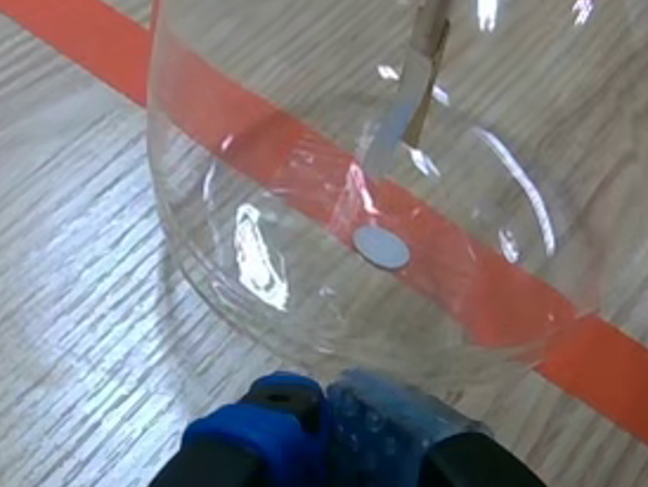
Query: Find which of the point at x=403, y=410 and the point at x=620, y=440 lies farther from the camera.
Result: the point at x=620, y=440
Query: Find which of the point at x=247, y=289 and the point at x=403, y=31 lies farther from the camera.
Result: the point at x=403, y=31
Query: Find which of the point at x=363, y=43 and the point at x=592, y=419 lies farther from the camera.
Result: the point at x=363, y=43
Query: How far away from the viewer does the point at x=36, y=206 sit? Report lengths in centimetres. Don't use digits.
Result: nineteen centimetres
